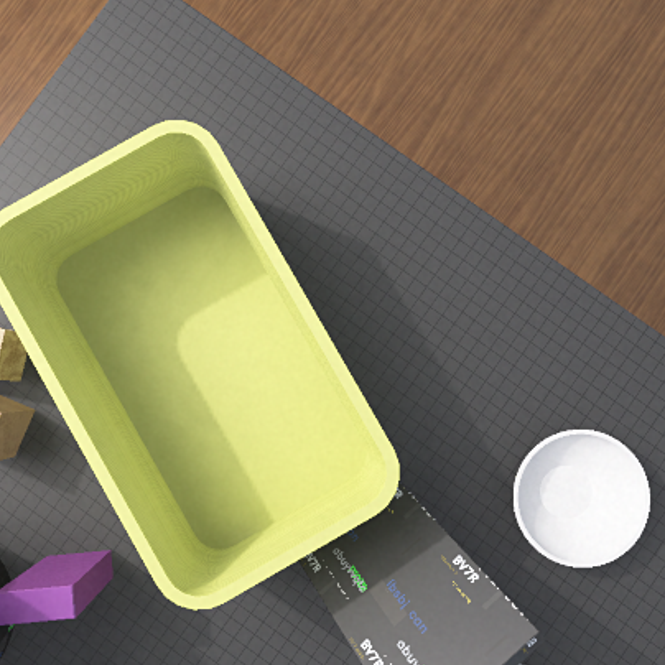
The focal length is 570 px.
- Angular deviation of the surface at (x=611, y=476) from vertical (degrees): 54 degrees
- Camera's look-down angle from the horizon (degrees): 83 degrees
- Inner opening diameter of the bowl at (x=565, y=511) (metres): 0.098m
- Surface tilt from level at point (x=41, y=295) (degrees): 90 degrees
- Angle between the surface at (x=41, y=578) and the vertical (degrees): 0 degrees
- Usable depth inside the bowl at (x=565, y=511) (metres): 0.025m
